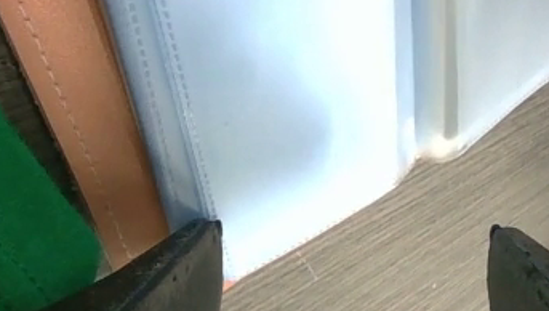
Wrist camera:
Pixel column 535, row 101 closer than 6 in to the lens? No
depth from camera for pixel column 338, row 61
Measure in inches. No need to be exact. Close to 6 in.
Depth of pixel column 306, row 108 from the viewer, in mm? The depth is 147 mm.
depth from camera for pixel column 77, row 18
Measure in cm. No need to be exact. Maybe 12 cm.
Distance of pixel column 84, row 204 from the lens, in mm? Roughly 136 mm.
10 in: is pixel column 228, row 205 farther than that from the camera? No
